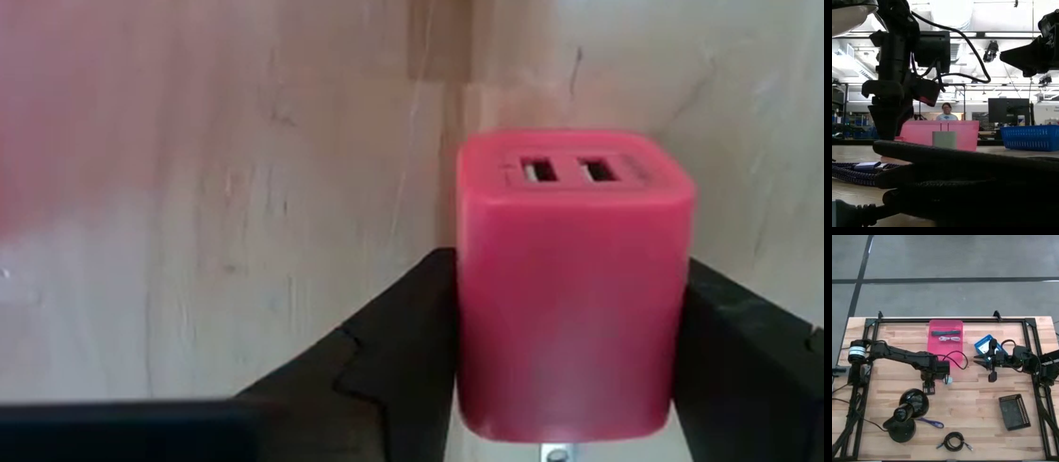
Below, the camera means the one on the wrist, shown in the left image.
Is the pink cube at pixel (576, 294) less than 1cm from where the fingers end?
no
